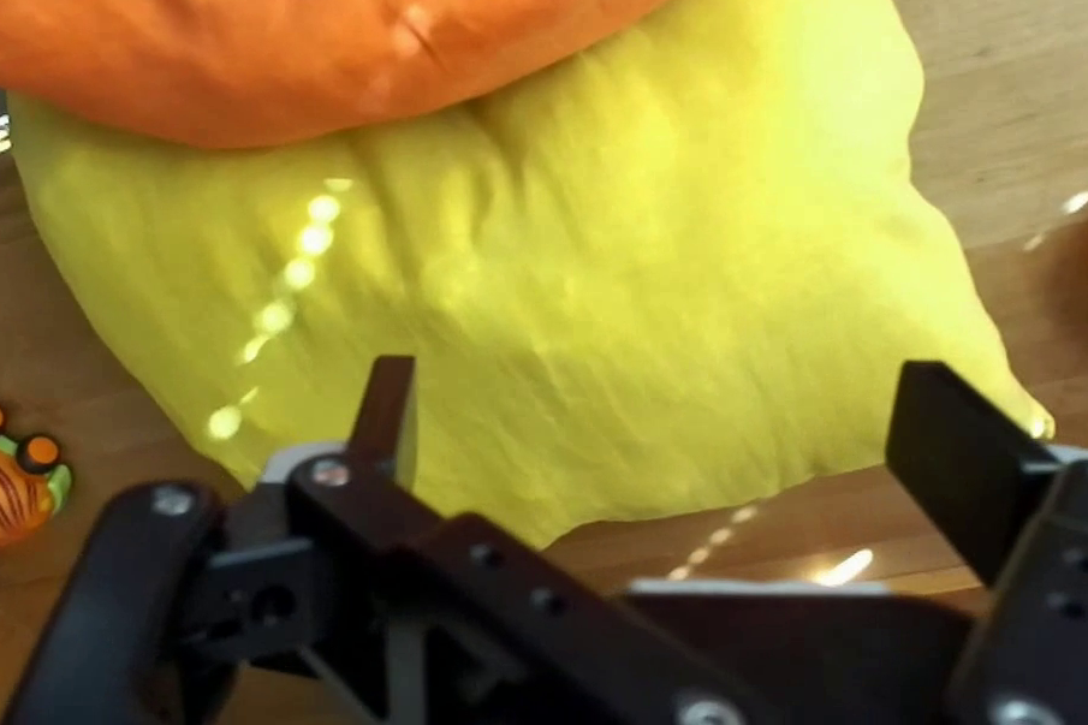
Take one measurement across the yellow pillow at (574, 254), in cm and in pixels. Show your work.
True size ≈ 38.4 cm
Edge pixels: (120, 359), (907, 178)
Apparent size = √((907 − 120)² + (359 − 178)²) = 808 px
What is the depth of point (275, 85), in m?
0.31
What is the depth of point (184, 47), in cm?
30.7
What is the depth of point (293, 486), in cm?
11.2
